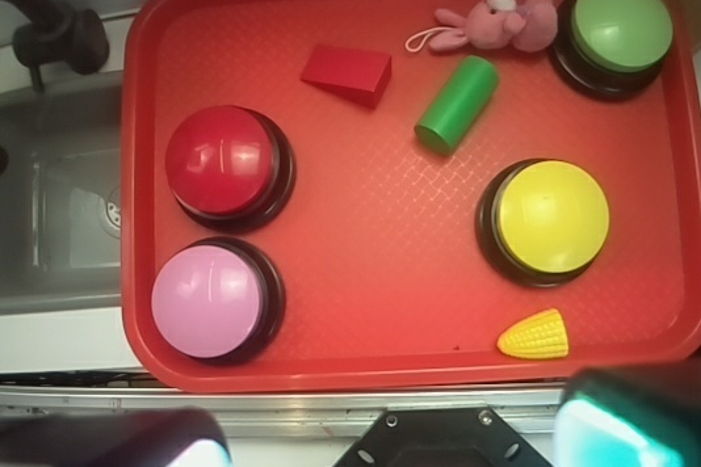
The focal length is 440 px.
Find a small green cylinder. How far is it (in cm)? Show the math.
Pixel: (456, 102)
Endpoints: (428, 147), (489, 61)
Apparent size = sqrt((489 - 428)**2 + (147 - 61)**2) = 105 px
True size ~ 6.9 cm
Depth = focal length * true size / apparent size = 440 * 6.9 / 105 = 28.9 cm
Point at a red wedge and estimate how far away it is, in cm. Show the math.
Pixel: (348, 71)
Endpoints: (337, 96), (356, 48)
Apparent size = sqrt((356 - 337)**2 + (96 - 48)**2) = 52 px
True size ~ 3.5 cm
Depth = focal length * true size / apparent size = 440 * 3.5 / 52 = 29.6 cm
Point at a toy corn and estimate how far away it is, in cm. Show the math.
Pixel: (537, 337)
Endpoints: (498, 341), (566, 331)
Apparent size = sqrt((566 - 498)**2 + (341 - 331)**2) = 69 px
True size ~ 4.5 cm
Depth = focal length * true size / apparent size = 440 * 4.5 / 69 = 28.7 cm
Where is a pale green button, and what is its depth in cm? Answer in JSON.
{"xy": [617, 28], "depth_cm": 27.8}
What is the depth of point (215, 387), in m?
0.29
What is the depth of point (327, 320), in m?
0.30
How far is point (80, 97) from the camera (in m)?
0.31
